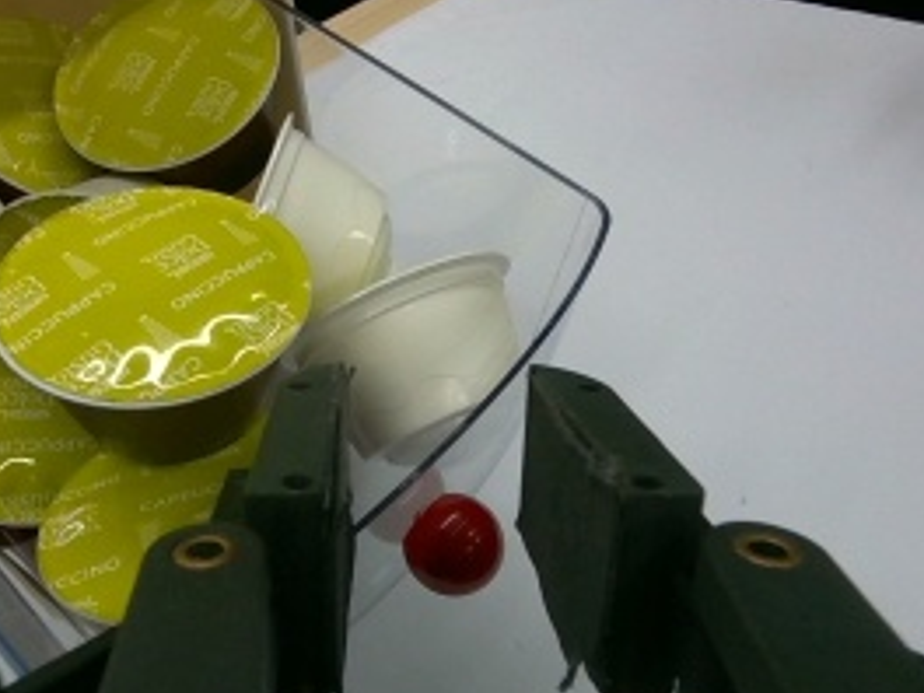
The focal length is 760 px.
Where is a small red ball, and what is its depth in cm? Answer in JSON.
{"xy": [453, 540], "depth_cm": 10.5}
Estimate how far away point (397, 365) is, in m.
0.134
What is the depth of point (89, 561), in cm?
12.1
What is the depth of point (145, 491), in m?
0.132
